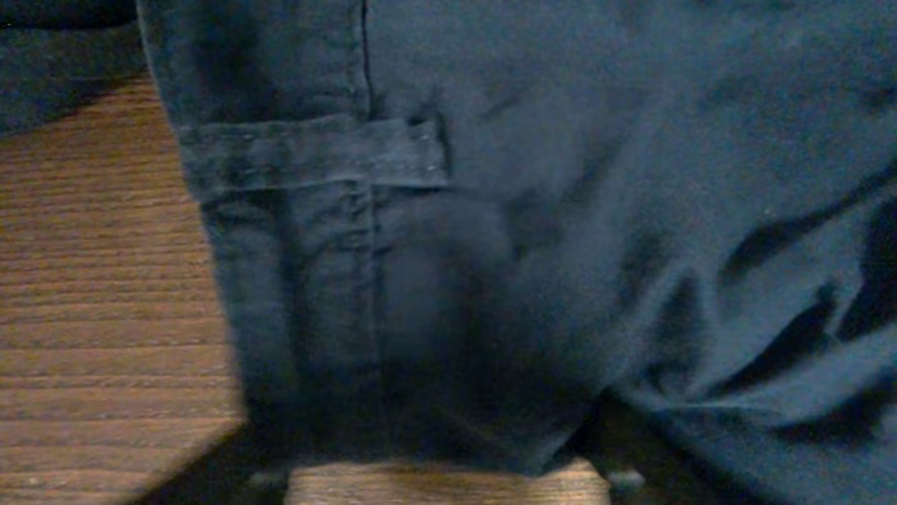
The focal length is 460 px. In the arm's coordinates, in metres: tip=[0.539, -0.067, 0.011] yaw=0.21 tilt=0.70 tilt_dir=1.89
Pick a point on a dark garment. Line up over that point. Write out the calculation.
Dark garment: pixel (547, 198)
Going straight down, the gripper lands at: (450, 409)
Offset right in the image ≈ 0.024 m
Offset up in the image ≈ 0.052 m
Image right, in the arm's axes = (cos(yaw), sin(yaw)) = (cos(0.21), sin(0.21)) = (0.978, 0.208)
Image up, in the arm's axes = (-sin(yaw), cos(yaw)) = (-0.208, 0.978)
Move = offset right × image right + offset up × image up = 0.024 × (0.978, 0.208) + 0.052 × (-0.208, 0.978) = (0.013, 0.056) m
Target = tip + move = (0.539, -0.067) + (0.013, 0.056) = (0.552, -0.011) m
Length of the move = √(0.013² + 0.056²) = 0.057 m
Lined up to begin with (within 0.02 m)? 0.057 ≥ 0.02, so no
